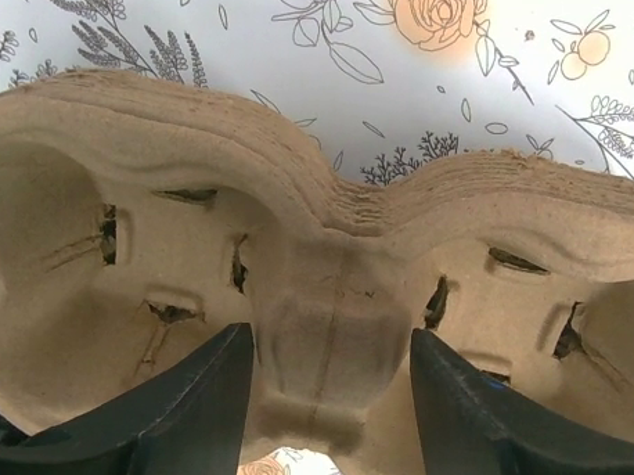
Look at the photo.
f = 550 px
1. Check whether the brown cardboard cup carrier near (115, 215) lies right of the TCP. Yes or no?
no
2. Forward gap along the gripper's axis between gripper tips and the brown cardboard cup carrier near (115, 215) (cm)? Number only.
3.3
